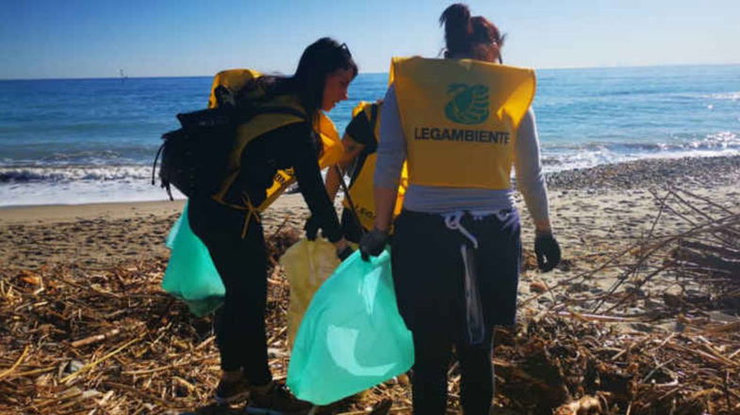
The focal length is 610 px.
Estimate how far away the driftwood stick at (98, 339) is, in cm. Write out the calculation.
Opposite edges: (71, 346), (120, 330)
Real size ≈ 30.5 cm
Apparent size = sqrt((120 - 71)^2 + (346 - 330)^2) = 52 px
Distance = focal length * real size / apparent size = 610 * 30.5 / 52 = 357.8 cm
